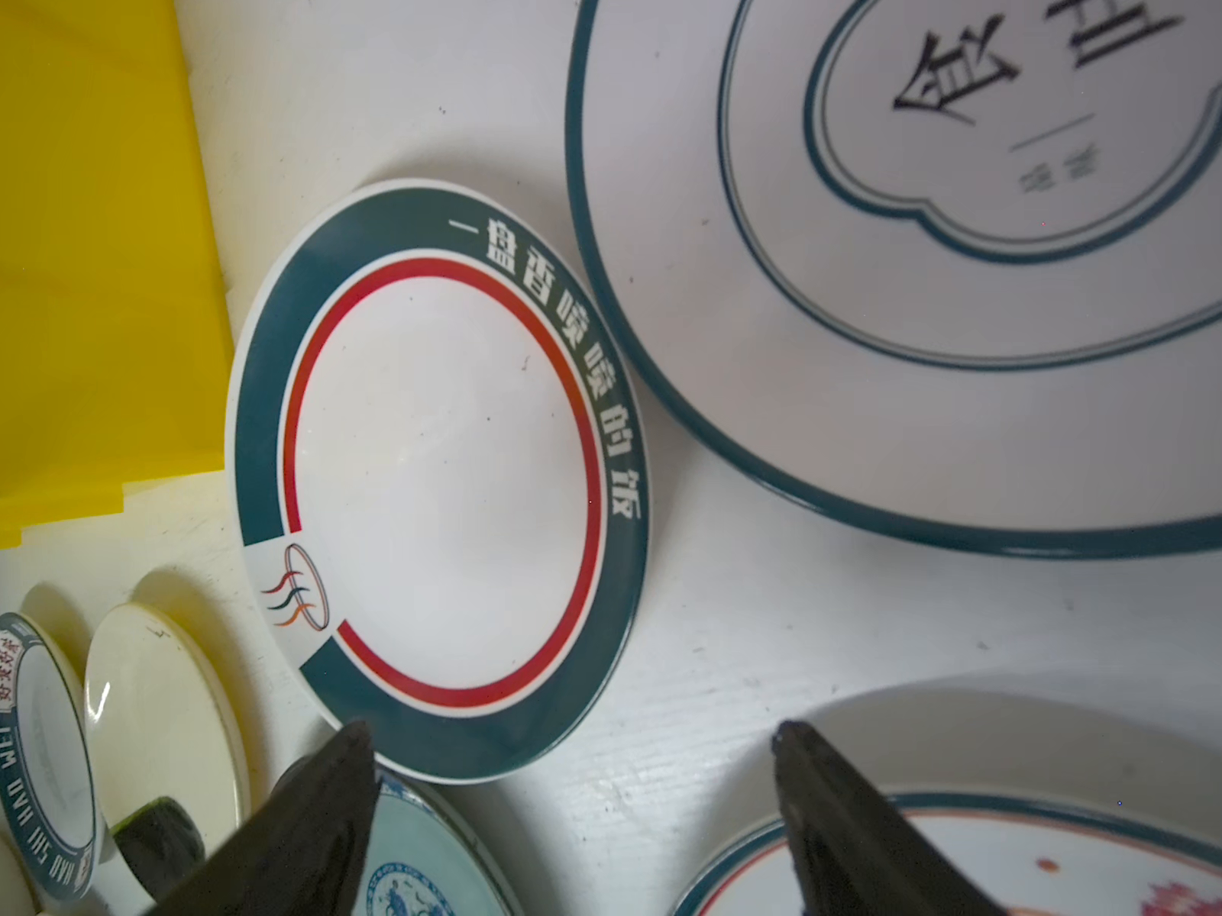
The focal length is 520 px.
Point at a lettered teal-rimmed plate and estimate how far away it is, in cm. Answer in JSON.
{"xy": [435, 462], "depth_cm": 18.1}
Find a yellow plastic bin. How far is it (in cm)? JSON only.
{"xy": [28, 322], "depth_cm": 16.9}
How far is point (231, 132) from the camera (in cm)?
22.3
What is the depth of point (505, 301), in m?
0.16
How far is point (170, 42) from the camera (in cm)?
23.0
